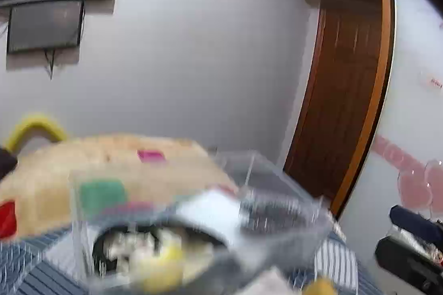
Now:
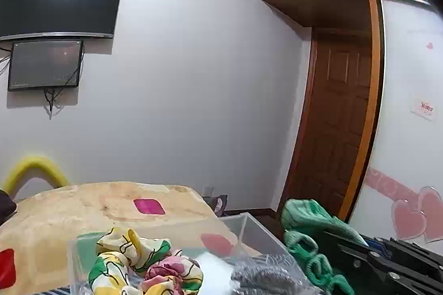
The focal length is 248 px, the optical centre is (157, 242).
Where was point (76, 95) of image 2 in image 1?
[77, 55]
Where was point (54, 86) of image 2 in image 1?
[55, 47]
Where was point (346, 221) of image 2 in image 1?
[352, 187]
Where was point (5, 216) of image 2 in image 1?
[5, 172]
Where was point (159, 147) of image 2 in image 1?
[162, 105]
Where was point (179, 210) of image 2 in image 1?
[183, 162]
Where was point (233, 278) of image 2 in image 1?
[242, 210]
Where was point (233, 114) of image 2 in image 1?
[238, 75]
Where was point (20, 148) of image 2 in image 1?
[21, 110]
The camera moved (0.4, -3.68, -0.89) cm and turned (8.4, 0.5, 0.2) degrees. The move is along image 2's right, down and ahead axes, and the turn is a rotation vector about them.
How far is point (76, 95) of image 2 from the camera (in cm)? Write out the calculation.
Match in image 1: (77, 55)
Lens distortion: too large to triangulate
Depth ≈ 115.2 cm
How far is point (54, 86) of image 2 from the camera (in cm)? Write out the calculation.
Match in image 1: (55, 47)
Lens distortion: too large to triangulate
Depth ≈ 102.5 cm
